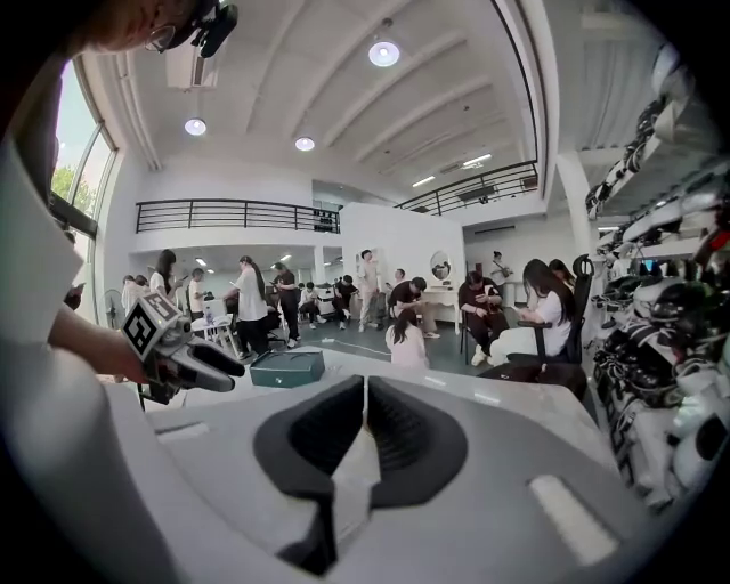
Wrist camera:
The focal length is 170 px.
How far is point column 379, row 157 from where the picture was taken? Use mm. 6219 mm
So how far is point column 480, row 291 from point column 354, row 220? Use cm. 454.7 cm
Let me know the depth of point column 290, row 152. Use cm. 493.8 cm
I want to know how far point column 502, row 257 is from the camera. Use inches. 164.5 in
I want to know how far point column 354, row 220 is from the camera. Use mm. 5338 mm
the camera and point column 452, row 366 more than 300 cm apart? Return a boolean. false
